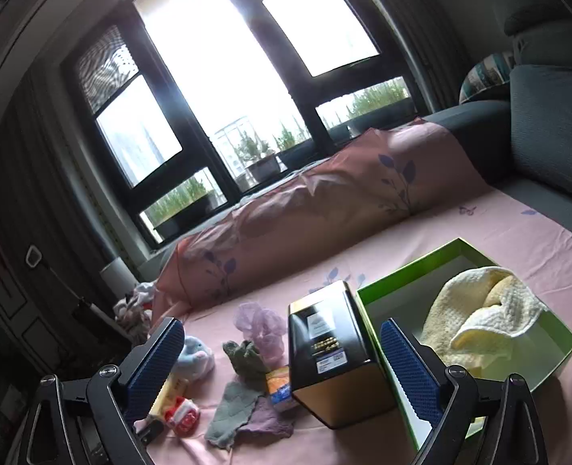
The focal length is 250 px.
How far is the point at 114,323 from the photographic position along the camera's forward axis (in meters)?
1.192

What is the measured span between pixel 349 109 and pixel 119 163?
1.441 m

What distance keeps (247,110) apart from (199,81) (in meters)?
0.338

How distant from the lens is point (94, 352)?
62.25 inches

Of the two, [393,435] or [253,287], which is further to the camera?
[253,287]

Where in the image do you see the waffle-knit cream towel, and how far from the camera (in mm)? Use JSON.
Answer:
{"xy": [482, 319], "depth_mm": 199}

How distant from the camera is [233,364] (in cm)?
39.7

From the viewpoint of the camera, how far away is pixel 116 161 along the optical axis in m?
1.259

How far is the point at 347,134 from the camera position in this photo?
4.291ft

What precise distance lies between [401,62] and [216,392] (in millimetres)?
1668

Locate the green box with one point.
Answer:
(541, 354)

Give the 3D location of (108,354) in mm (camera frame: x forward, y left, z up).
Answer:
(1604, 1603, -1072)

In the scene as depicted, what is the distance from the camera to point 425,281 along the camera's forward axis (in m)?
0.358

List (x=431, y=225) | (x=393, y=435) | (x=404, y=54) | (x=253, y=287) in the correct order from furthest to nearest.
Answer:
(x=404, y=54) → (x=253, y=287) → (x=431, y=225) → (x=393, y=435)

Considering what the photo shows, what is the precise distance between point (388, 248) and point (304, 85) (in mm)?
1031

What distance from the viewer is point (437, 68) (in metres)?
0.839

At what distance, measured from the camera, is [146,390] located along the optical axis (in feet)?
0.218

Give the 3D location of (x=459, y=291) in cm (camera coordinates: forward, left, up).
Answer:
(27.5, -24.0, -7.6)

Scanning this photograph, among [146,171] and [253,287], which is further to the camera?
[146,171]
